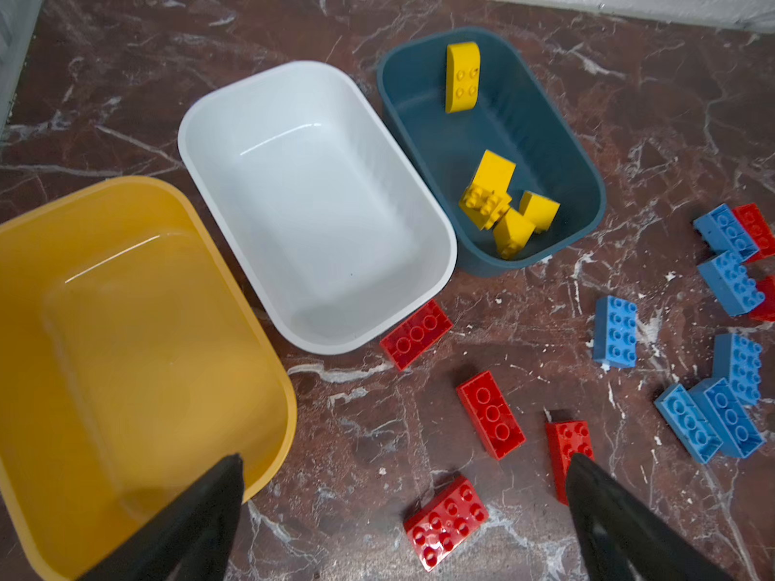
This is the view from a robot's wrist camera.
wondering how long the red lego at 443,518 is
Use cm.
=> 6.3 centimeters
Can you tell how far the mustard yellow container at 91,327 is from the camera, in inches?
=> 10.9 inches
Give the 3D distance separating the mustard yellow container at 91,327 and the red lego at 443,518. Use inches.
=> 13.0 inches
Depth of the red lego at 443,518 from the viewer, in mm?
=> 264 millimeters
